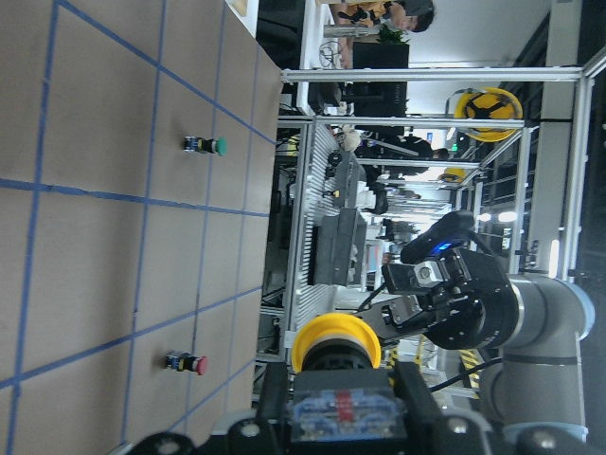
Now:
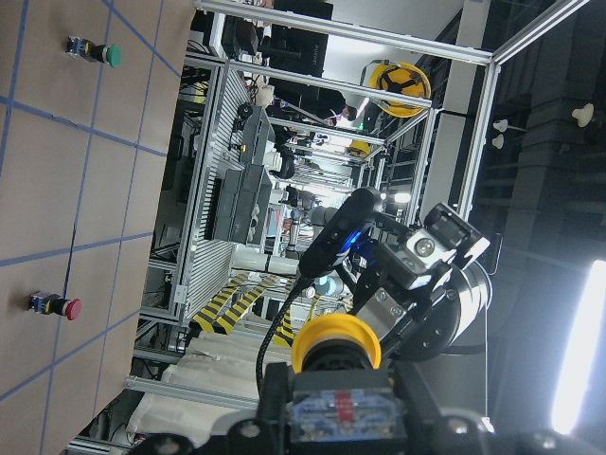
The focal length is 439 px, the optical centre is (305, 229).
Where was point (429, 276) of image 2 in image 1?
moved
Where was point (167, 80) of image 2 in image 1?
[264, 149]
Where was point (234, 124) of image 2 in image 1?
[326, 172]
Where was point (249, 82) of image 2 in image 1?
[336, 130]
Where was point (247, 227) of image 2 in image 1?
[346, 269]
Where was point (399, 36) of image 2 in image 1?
[478, 70]
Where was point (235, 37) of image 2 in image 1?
[319, 94]
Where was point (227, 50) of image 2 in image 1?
[313, 107]
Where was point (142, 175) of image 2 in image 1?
[249, 237]
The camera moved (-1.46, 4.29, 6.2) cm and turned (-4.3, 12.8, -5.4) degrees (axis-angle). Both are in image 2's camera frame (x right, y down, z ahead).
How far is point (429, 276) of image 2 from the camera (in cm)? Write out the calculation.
Match in image 1: it moved, so can't triangulate
Depth by eye ≈ 27.1 cm
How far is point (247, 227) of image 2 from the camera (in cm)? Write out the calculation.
Match in image 1: (346, 269)
Lens distortion: small
Without the rotation = (346, 269) rotated by (4.3, -12.8, 5.4) degrees = (245, 235)
Disparity in y = 235 - 227 = 8 px, too small to triangulate
Depth by eye ≈ 222.7 cm
